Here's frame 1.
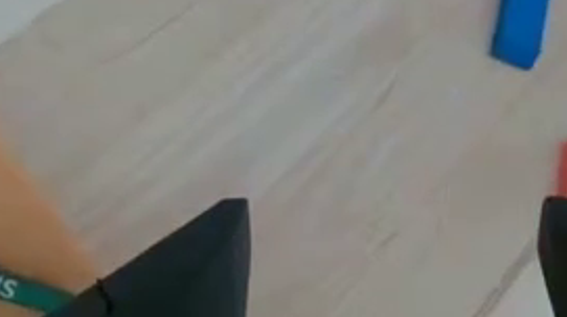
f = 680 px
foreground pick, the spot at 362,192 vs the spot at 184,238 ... The spot at 184,238.
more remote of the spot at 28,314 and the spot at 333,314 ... The spot at 333,314.
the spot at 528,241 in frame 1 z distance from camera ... 276 mm.
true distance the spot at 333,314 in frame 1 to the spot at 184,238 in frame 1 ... 165 mm.
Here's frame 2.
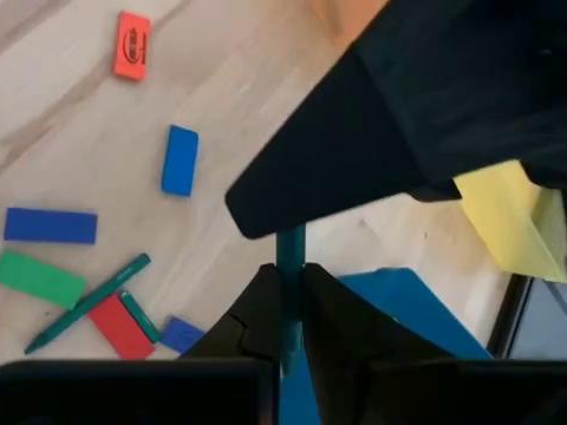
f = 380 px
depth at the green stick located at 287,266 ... 100 mm.
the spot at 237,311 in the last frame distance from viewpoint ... 75 mm.
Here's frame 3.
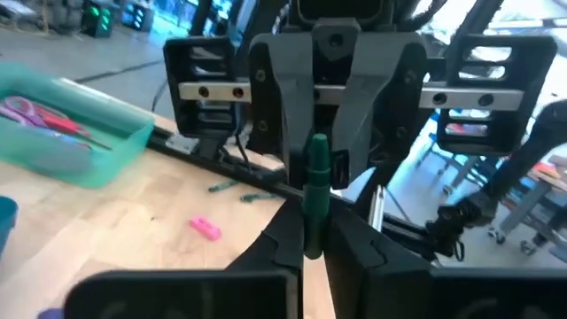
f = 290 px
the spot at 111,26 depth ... 4562 mm.
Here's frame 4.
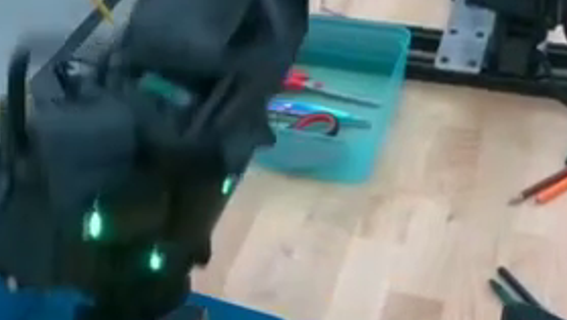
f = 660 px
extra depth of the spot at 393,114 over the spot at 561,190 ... 102 mm.
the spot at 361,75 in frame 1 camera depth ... 257 mm.
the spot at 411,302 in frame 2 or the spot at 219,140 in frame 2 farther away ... The spot at 411,302 in frame 2.
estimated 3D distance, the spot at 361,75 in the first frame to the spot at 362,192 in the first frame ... 45 mm.
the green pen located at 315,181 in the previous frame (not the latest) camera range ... 82 mm.
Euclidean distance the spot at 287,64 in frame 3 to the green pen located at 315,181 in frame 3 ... 65 mm.
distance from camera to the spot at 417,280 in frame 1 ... 258 mm.
